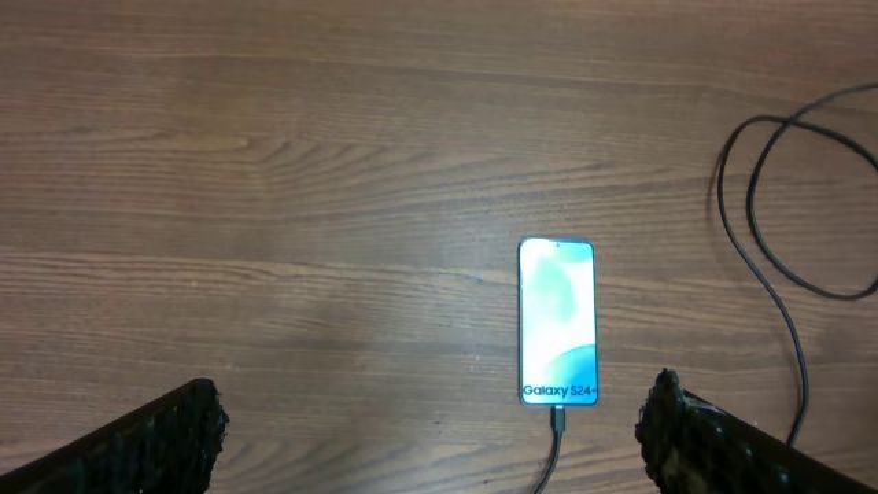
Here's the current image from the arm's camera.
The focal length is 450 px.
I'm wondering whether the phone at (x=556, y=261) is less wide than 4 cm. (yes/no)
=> no
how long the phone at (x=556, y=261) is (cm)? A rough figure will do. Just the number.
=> 16
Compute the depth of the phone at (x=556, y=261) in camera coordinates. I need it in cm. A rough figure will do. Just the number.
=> 44
